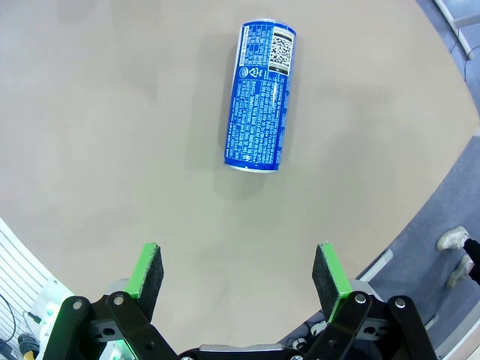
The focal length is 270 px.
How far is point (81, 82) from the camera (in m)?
0.24
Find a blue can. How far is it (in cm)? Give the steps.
Pixel: (259, 94)
Endpoints: (232, 91), (288, 98)
Size in the image = √((288 - 232)² + (98 - 91)²) = 56 px
Physical size ≈ 4.9 cm
Depth = focal length · physical size / size in the image = 270 · 4.9 / 56 = 23.6 cm
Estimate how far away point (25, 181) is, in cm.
25.6
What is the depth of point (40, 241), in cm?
27.5
